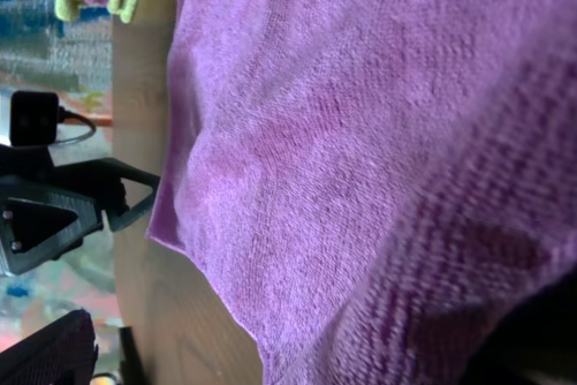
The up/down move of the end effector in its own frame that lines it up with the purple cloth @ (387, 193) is 1.3 inches up.
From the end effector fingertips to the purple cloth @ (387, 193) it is 2.1 inches.
